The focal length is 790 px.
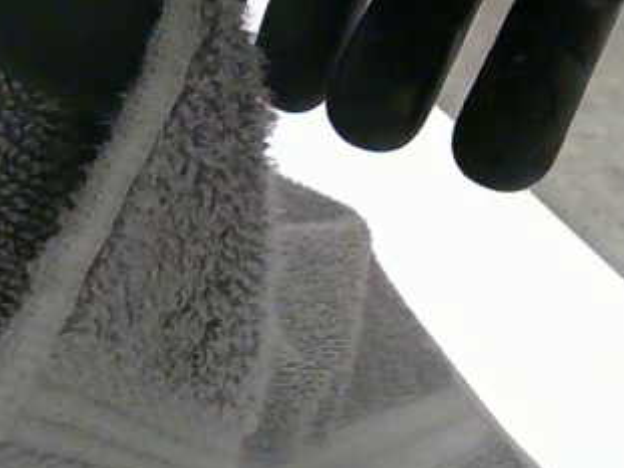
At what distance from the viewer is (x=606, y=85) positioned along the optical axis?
0.653 metres

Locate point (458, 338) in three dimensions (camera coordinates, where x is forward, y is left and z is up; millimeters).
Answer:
(520, -93, -66)

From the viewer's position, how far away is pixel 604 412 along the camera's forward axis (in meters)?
0.543

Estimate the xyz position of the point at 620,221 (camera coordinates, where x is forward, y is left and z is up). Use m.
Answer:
(0.670, -0.255, 0.011)

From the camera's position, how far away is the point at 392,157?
620 mm

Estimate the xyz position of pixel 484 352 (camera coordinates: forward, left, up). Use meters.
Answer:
(0.524, -0.110, -0.075)

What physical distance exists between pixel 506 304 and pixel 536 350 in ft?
0.122

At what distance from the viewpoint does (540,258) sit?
0.629 meters

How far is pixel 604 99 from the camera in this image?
0.656m

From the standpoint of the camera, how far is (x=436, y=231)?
58.0 centimetres

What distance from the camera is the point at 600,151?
667 millimetres

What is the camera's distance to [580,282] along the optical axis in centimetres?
63.6

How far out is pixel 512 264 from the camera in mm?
602
